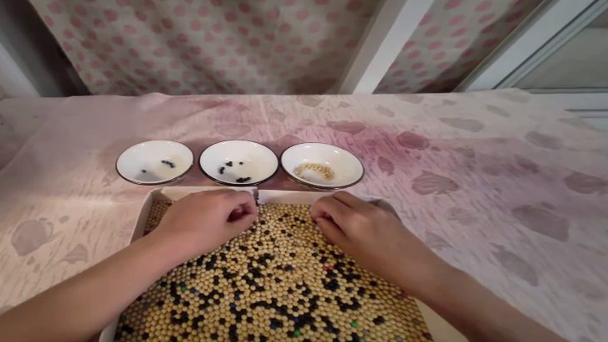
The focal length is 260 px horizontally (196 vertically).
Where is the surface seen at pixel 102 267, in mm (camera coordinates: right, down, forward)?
(-169, 114, 184)

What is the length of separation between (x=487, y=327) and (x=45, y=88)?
95.3cm

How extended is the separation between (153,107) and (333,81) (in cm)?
49.0

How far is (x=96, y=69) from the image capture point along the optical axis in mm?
544

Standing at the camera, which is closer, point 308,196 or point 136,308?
point 136,308

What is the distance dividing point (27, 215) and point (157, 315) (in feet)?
0.818

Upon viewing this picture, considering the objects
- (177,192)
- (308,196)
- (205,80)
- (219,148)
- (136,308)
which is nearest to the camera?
(136,308)

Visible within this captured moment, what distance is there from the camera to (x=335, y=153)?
417mm

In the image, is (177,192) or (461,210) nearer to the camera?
(177,192)

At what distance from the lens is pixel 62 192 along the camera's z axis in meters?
0.282

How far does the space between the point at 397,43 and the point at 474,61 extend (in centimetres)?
30.7

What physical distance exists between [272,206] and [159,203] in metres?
0.154

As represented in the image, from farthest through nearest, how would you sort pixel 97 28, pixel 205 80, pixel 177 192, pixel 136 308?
pixel 205 80, pixel 97 28, pixel 177 192, pixel 136 308

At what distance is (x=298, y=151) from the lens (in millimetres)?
407

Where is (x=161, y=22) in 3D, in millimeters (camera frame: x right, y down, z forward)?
(-288, -420, 493)

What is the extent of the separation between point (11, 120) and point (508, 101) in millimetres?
1020

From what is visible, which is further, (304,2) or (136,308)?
(304,2)

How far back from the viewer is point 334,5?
1.856 ft

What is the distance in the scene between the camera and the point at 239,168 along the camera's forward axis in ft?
1.295

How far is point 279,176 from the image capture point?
1.300ft

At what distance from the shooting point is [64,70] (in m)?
0.491

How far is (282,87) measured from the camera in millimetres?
768

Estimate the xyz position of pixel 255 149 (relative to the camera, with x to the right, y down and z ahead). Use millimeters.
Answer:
(-75, -46, 418)
